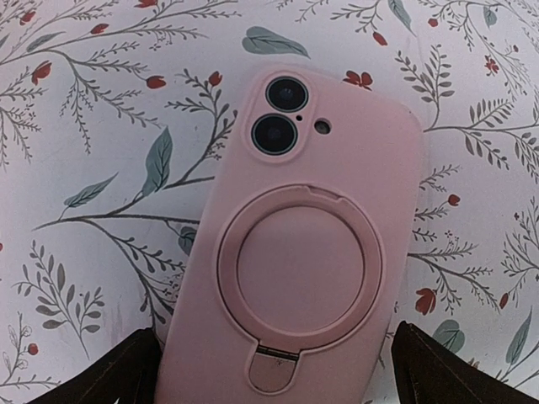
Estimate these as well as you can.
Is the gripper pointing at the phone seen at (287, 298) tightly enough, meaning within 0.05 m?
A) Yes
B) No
A) Yes
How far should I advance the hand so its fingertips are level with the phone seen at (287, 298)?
0.6 cm
